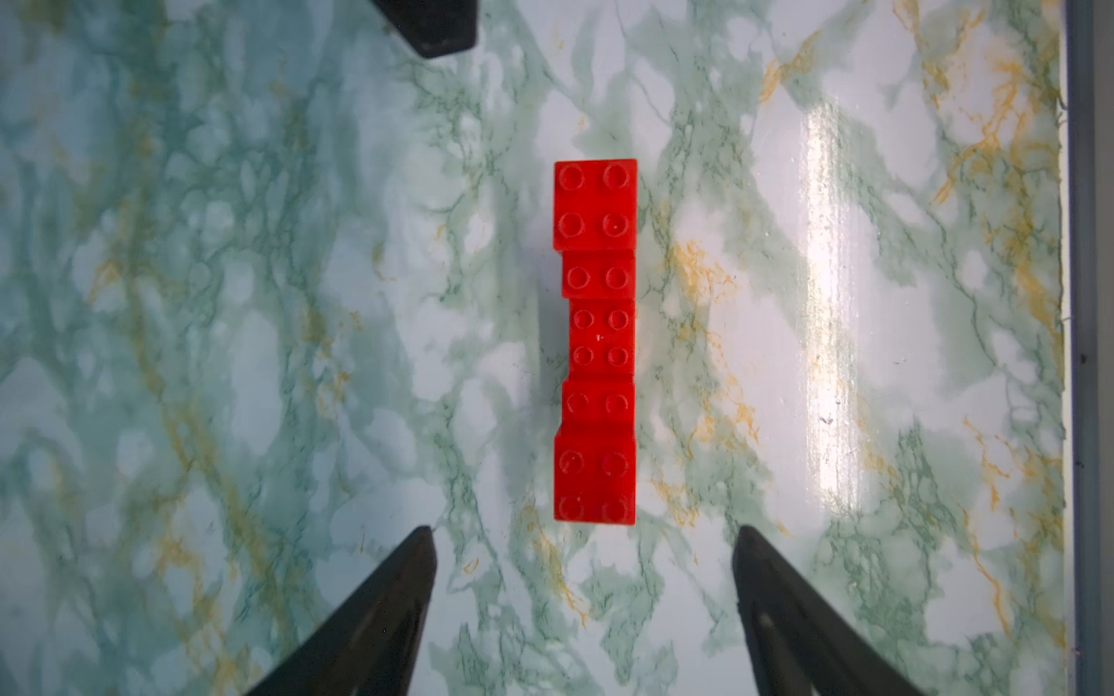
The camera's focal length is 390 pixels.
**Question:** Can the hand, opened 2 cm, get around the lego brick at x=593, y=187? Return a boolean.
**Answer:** false

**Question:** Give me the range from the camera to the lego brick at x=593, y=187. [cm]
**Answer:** Roughly 14.2 cm from the viewpoint.

